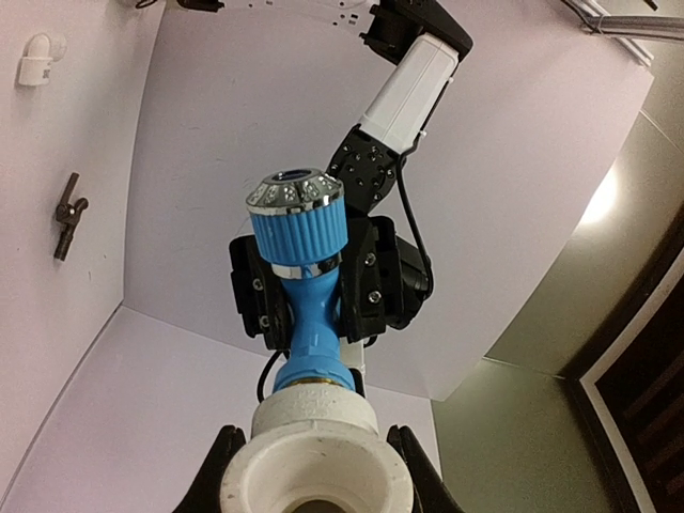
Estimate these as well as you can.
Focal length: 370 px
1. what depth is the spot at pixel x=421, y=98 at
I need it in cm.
34.2cm
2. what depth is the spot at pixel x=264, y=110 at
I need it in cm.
63.2cm
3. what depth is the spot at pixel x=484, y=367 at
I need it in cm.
138.7cm
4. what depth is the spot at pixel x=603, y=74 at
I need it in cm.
55.2cm
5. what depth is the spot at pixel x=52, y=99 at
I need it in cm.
34.1cm
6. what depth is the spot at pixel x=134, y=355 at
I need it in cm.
78.1cm
